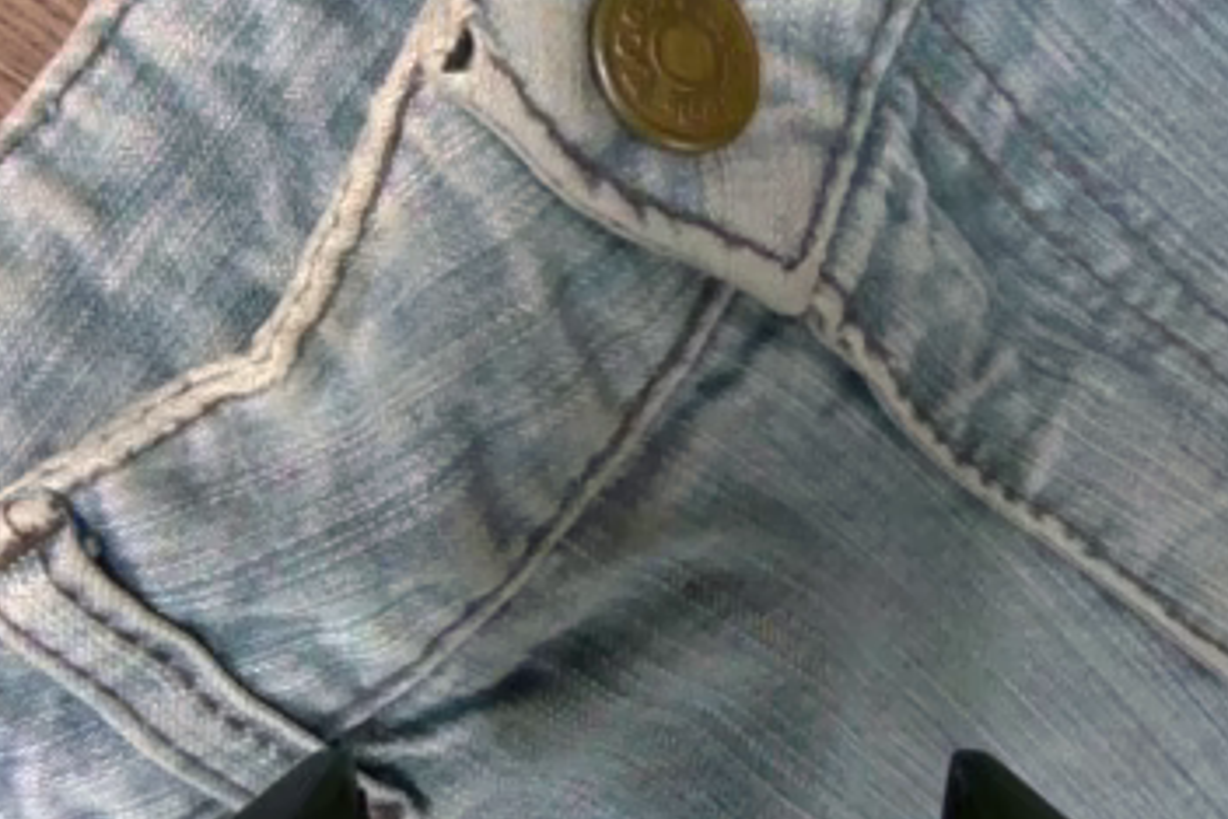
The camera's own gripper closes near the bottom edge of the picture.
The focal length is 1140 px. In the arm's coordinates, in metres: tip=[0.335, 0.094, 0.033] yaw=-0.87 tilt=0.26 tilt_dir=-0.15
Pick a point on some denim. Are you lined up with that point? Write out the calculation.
Denim: at (1131, 418)
Going straight down, the gripper lands at: (574, 552)
Offset right in the picture: about 0.078 m
Offset up in the picture: about 0.014 m
Picture right, in the arm's axes = (cos(yaw), sin(yaw)) = (cos(-0.87), sin(-0.87)) = (0.645, -0.764)
Picture up, in the arm's axes = (-sin(yaw), cos(yaw)) = (0.764, 0.645)
Move = offset right * picture right + offset up * picture up = 0.078 * (0.645, -0.764) + 0.014 * (0.764, 0.645) = (0.061, -0.051) m
New position = tip + move = (0.335, 0.094) + (0.061, -0.051) = (0.396, 0.043) m
Length of the move = sqrt(0.061^2 + (-0.051)^2) = 0.080 m
Lined up (within 0.02 m)? 0.080 >= 0.02, so no
